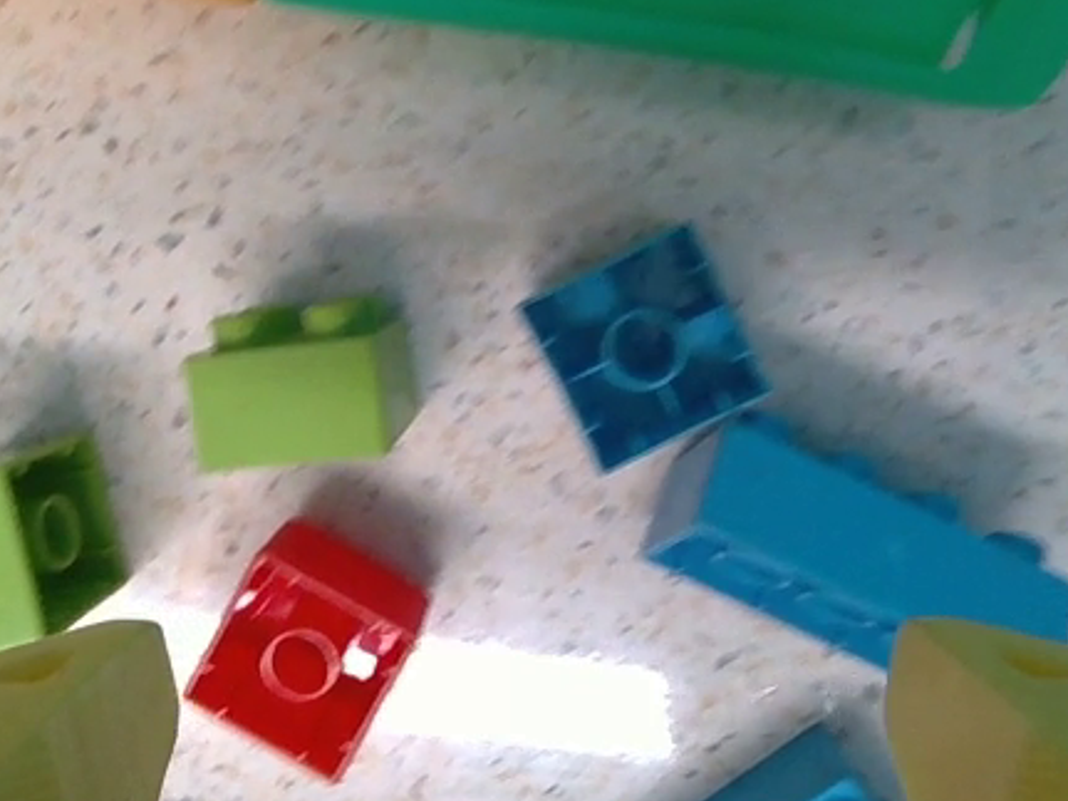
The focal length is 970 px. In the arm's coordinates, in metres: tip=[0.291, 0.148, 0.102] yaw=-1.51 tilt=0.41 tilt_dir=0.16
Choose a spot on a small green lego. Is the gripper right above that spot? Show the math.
Small green lego: pixel (298, 383)
Going straight down, the gripper lands at: (546, 463)
Gap right in the image ≈ -0.038 m
Gap up in the image ≈ 0.020 m
Image right, in the arm's axes = (cos(yaw), sin(yaw)) = (cos(-1.51), sin(-1.51)) = (0.061, -0.998)
Image up, in the arm's axes = (-sin(yaw), cos(yaw)) = (0.998, 0.061)
Move = gap right * image right + gap up * image up = -0.038 * (0.061, -0.998) + 0.020 * (0.998, 0.061) = (0.018, 0.039) m
Target = tip + move = (0.291, 0.148) + (0.018, 0.039) = (0.309, 0.187) m
Distance to move = sqrt(0.018^2 + 0.039^2) = 0.043 m
Lined up (within 0.02 m)? 0.043 >= 0.02, so no
